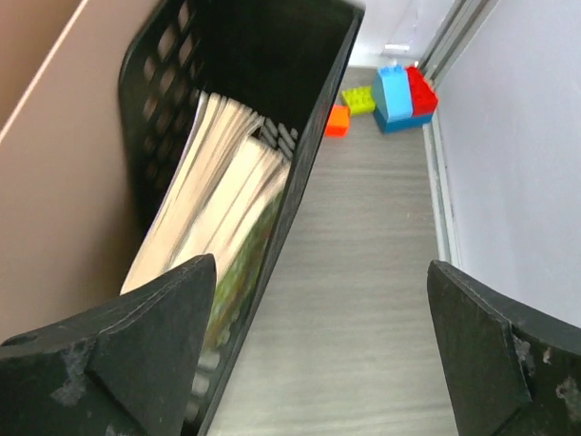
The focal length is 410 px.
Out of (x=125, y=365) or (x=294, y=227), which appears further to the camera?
(x=294, y=227)

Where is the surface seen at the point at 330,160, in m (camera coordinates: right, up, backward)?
(0.047, 0.067, -0.477)

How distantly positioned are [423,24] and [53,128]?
473 mm

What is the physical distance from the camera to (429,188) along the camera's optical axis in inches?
18.89

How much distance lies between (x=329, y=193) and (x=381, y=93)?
131mm

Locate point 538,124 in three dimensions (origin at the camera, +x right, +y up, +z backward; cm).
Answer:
(21.8, 8.2, -34.2)

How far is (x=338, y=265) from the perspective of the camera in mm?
441

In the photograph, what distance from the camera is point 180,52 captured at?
8.91 inches

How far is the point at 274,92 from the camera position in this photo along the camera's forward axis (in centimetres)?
28.7

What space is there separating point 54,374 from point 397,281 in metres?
0.408

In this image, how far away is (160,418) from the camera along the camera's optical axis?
0.106 metres

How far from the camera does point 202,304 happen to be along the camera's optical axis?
14.0 cm

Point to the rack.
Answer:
(301, 116)

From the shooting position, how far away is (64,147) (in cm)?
16.2

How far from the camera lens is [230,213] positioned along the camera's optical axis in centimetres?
24.4

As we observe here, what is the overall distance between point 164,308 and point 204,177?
149 mm

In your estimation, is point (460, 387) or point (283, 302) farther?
point (283, 302)

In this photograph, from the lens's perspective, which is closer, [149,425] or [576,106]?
[149,425]
